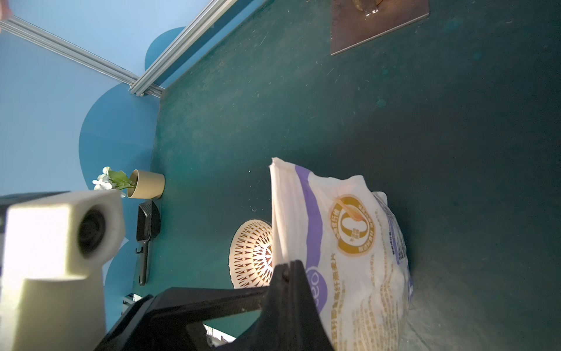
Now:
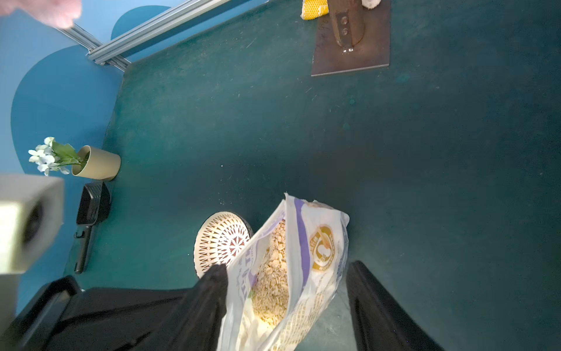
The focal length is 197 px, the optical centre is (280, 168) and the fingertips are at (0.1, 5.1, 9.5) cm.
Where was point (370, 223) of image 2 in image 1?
[430, 218]
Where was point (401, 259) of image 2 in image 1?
[485, 264]
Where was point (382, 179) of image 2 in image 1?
[440, 161]
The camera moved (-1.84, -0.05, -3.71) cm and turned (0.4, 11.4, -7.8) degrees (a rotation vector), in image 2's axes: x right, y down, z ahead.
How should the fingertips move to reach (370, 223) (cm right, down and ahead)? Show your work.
In image 1: (430, 218)
Lens distortion: small
With the camera's turn undone = (430, 218) rotated by (-0.4, -11.4, 7.8) degrees = (369, 229)
Parallax in y = 229 - 223 = 6 px, too small to triangulate
Depth by eye ~ 29.4 cm
Right of the camera ~ 13.5 cm
Down from the camera ~ 7.7 cm
From the fingertips = (right, down, depth) - fingertips = (13.5, 7.7, 29.4) - (0.1, 5.1, 9.5) = (13.4, 2.6, 19.9) cm
Between the fingers? no
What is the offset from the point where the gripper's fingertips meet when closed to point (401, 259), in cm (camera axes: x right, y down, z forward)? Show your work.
In image 1: (485, 264)
Lens distortion: small, but non-square pixels can throw off triangulation
Depth by eye ~ 26.8 cm
Right of the camera ~ 16.5 cm
Down from the camera ~ 11.7 cm
From the fingertips = (right, down, depth) - fingertips = (16.5, 11.7, 26.8) - (0.1, 5.1, 9.5) = (16.4, 6.6, 17.3) cm
Between the fingers? no
